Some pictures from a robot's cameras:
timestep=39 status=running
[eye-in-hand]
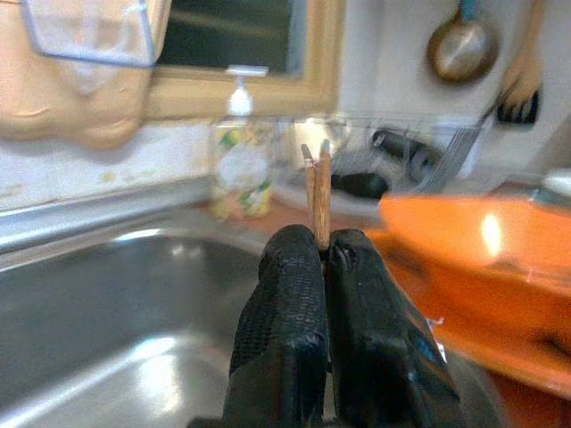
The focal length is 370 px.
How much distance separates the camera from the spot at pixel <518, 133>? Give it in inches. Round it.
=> About 29 inches
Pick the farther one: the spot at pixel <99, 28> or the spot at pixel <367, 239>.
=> The spot at pixel <99, 28>
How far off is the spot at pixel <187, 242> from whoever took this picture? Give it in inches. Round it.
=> About 16 inches
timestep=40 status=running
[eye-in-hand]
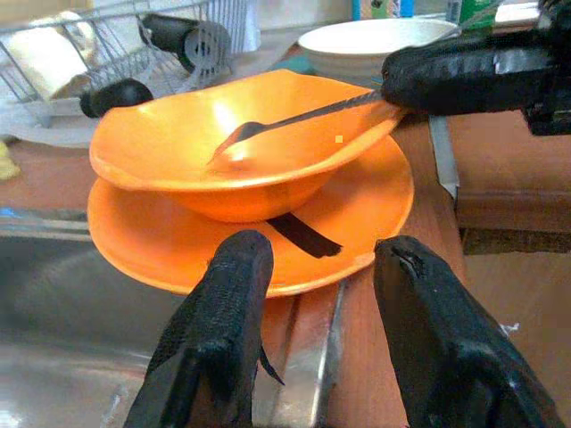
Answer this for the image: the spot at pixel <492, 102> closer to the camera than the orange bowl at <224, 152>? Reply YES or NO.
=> YES
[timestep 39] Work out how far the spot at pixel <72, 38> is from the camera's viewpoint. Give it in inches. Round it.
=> About 13 inches
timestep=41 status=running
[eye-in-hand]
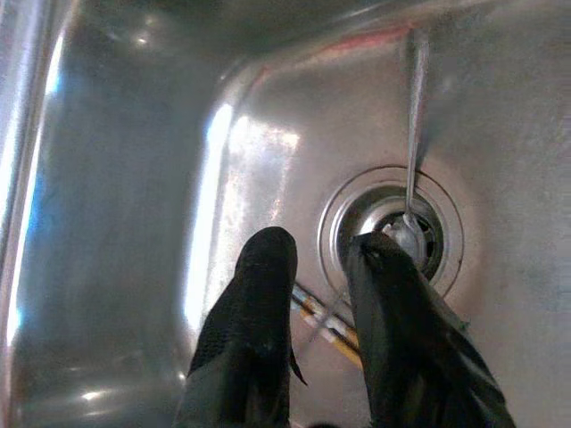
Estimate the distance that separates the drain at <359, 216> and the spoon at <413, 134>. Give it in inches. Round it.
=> About 3 inches
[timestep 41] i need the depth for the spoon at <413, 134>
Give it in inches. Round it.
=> About 9 inches
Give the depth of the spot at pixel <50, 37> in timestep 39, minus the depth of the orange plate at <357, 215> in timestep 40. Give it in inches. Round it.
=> 4 inches
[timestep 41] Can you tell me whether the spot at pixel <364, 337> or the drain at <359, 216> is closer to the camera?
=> The spot at pixel <364, 337>
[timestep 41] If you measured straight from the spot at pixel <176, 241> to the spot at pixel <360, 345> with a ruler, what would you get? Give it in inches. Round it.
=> About 11 inches
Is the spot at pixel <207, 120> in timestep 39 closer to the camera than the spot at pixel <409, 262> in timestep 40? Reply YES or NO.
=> NO
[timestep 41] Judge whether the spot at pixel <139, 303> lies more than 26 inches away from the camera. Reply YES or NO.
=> NO
